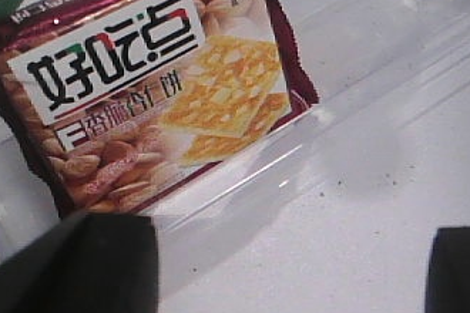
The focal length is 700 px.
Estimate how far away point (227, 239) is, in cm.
36.7
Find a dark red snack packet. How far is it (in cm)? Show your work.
Position in the image: (151, 70)
Opposite edges: (17, 139), (284, 13)
Size in pixels = √((284 - 17)² + (139 - 13)²) = 295 px
True size ≈ 13.7 cm
Depth = focal length × true size / size in pixels = 700 × 13.7 / 295 = 32.5 cm
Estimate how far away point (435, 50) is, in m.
0.44
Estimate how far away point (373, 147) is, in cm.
39.9
